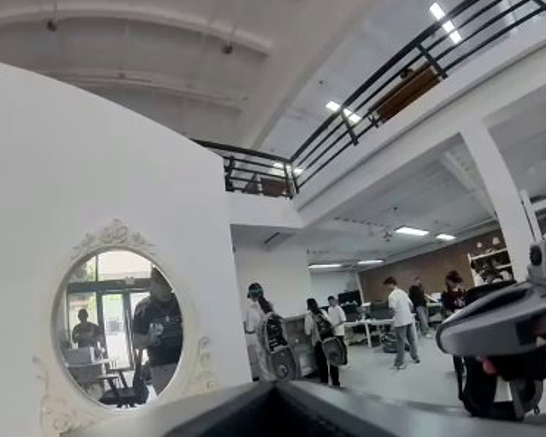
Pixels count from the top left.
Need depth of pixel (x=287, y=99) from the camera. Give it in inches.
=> 164.9 inches from the camera.
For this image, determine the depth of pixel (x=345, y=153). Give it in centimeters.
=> Its depth is about 293.9 centimeters.
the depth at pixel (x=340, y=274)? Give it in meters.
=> Depth: 5.431 meters.
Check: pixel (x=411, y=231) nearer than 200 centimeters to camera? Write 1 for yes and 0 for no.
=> 0
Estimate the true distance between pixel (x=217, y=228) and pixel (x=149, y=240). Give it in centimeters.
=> It's about 30.0 centimeters.
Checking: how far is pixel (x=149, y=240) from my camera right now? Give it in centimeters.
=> Estimated at 78.3 centimeters.
